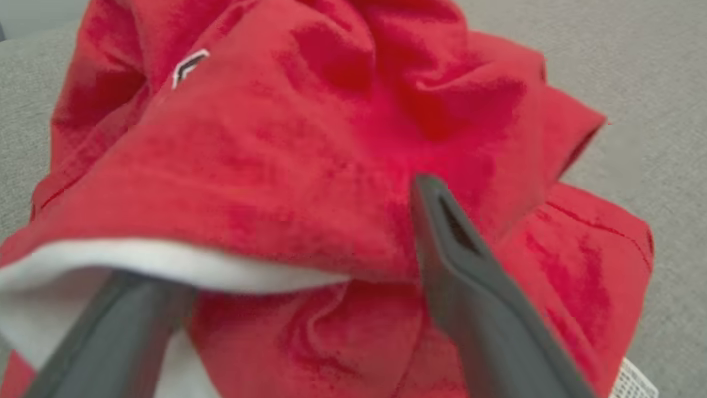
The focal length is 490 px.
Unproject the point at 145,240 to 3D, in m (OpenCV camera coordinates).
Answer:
(-0.035, 0.007, 0.080)

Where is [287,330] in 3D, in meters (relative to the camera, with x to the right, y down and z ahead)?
(-0.014, 0.028, 0.104)

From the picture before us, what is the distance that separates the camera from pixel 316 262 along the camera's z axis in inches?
3.71

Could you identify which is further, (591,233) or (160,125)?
(591,233)

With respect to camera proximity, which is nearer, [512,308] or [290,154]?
[512,308]

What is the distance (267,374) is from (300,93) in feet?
0.197

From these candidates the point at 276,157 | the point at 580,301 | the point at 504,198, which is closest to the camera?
the point at 276,157

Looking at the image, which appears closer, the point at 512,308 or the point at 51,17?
the point at 512,308

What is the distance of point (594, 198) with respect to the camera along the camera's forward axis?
26.0 centimetres

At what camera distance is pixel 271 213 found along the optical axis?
89 mm

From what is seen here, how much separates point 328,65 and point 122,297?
6.9 cm

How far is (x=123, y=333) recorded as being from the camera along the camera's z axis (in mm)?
68

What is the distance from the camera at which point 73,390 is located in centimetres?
6.0

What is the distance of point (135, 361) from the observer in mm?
68

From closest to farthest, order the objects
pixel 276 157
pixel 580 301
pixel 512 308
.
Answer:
pixel 512 308 < pixel 276 157 < pixel 580 301

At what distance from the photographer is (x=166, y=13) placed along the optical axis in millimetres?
122

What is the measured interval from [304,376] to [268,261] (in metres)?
0.029

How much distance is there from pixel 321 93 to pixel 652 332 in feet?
0.637

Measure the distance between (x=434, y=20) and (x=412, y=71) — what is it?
0.67 inches

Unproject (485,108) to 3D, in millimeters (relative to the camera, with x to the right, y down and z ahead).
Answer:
(33, -23, 123)

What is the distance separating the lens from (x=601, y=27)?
0.405 meters

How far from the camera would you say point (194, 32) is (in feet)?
0.410
